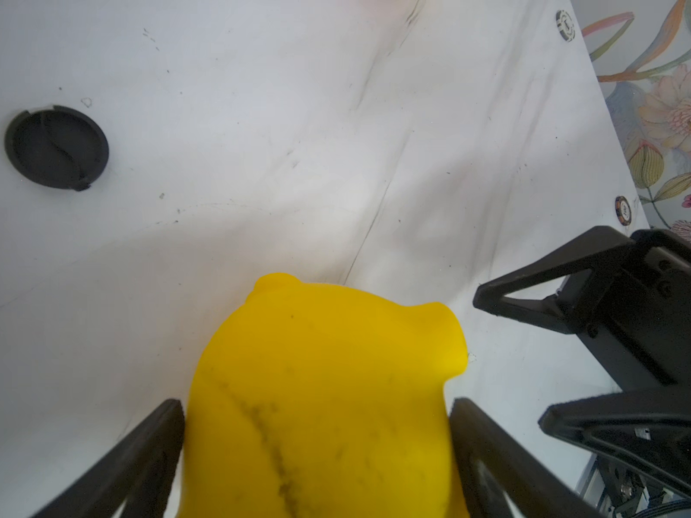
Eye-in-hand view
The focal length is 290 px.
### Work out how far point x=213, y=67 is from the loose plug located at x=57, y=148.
roughly 90 millimeters

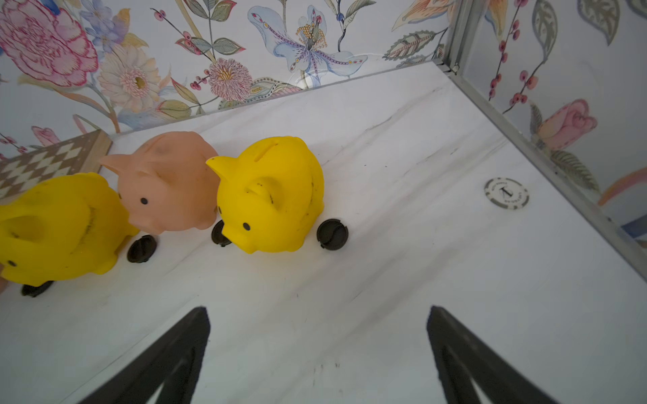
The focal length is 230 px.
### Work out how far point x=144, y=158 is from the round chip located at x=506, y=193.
roughly 396 millimeters

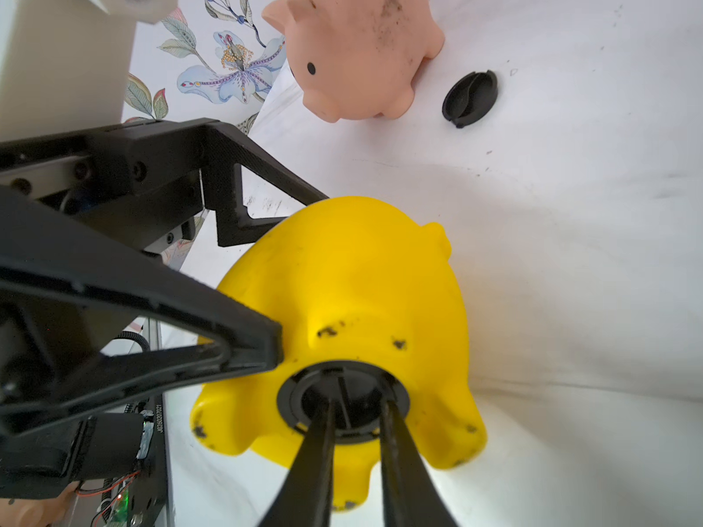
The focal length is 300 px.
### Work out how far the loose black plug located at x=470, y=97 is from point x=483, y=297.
roughly 123 millimeters

